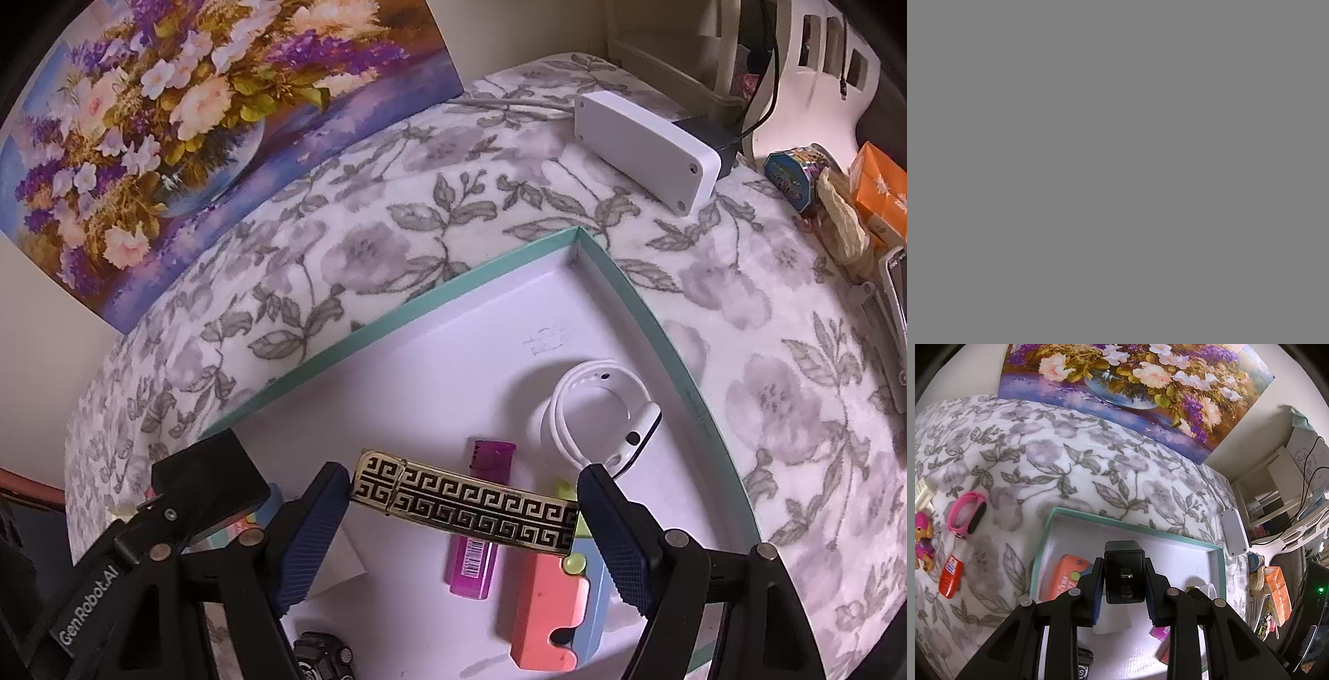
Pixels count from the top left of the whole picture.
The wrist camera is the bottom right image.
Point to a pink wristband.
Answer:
(967, 513)

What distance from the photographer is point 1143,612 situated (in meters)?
0.18

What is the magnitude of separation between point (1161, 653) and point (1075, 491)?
265mm

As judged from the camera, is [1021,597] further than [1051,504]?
No

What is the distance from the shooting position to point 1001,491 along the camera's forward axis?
0.538 feet

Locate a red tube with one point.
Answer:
(951,575)

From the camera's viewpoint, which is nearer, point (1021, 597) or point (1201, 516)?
point (1021, 597)

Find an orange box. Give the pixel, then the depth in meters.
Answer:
[1064, 582], 0.141 meters

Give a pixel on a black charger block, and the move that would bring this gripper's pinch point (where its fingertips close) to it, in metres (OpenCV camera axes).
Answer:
(1125,574), offset (0.003, 0.002, -0.024)

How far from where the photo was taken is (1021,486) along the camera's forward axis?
179 millimetres

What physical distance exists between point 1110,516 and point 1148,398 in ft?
0.88

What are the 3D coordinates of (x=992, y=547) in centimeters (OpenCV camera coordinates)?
(-14.9, 3.1, 13.8)

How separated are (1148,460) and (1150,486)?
62 mm

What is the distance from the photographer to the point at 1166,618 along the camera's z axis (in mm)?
64

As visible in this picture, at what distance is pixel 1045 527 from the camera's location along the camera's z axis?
152mm

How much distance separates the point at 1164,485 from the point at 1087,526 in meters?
0.17

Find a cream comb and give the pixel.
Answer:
(924, 492)

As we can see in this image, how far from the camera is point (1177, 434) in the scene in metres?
0.33

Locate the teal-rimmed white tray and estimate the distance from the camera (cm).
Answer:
[1122, 523], 18.8 cm

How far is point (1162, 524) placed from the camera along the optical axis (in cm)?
25.3

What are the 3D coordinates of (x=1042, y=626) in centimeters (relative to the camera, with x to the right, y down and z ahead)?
(-4.1, 5.5, 6.2)

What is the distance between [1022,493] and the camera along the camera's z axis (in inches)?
6.93

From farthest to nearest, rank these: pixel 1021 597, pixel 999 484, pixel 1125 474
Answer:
1. pixel 1125 474
2. pixel 999 484
3. pixel 1021 597
